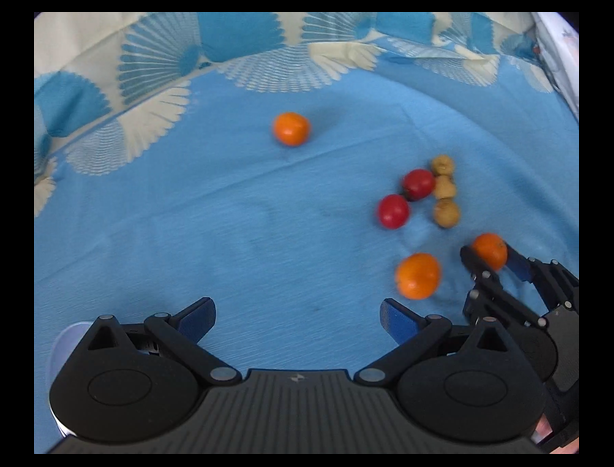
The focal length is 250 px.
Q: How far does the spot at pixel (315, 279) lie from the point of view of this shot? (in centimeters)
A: 20.2
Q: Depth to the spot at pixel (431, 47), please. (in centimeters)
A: 30.9
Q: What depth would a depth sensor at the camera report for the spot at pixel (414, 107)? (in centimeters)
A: 25.1
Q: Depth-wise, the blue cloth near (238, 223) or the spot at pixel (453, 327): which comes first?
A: spot at pixel (453, 327)
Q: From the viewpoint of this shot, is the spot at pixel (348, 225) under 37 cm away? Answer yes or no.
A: yes
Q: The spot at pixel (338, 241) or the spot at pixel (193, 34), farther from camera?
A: spot at pixel (193, 34)
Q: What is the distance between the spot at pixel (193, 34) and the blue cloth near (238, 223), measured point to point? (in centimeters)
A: 29.8
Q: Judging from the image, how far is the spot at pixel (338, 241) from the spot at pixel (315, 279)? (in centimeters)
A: 3.8
